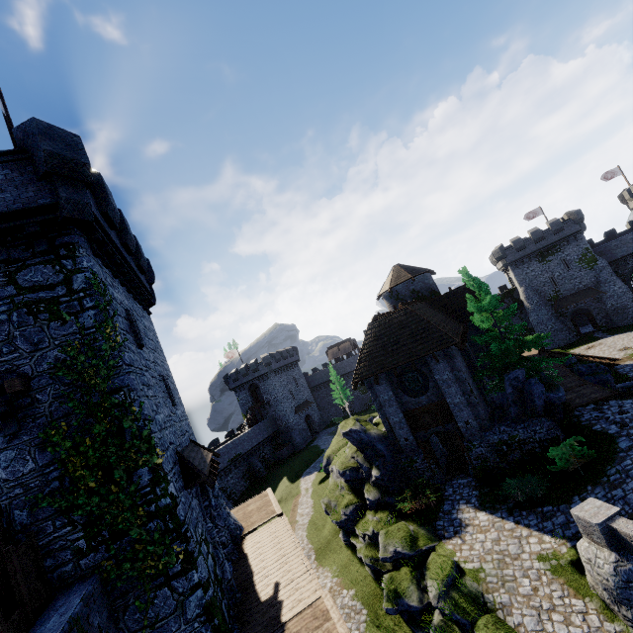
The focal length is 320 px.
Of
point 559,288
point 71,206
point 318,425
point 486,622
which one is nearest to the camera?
point 71,206

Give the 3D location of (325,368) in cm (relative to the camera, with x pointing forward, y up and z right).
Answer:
(6688, -1097, 199)

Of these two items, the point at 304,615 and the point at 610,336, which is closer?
the point at 304,615

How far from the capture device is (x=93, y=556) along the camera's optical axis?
8328 mm

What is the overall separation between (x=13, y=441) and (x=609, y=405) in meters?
24.6

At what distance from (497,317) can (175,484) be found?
66.5 feet

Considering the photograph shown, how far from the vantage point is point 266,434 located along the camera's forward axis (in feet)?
175

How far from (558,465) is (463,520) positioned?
16.9ft

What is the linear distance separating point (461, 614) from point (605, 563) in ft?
17.6

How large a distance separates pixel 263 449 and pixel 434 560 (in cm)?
4195

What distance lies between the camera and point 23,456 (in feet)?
27.7

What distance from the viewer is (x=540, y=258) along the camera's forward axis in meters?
47.3

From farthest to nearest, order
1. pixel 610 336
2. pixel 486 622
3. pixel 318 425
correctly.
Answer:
pixel 318 425
pixel 610 336
pixel 486 622

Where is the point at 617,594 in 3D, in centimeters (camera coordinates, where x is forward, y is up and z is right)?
(948, -834, 902)

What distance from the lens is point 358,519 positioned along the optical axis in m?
19.4

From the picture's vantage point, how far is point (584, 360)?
82.8 feet

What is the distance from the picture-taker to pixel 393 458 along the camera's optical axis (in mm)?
20156

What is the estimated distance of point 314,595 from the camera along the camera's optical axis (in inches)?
397

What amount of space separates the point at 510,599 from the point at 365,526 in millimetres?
8260

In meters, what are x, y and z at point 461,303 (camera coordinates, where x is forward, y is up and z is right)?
(29.66, 1.25, 13.58)

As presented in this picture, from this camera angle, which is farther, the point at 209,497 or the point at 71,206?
the point at 209,497

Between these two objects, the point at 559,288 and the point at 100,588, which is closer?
the point at 100,588

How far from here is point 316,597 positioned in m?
9.73
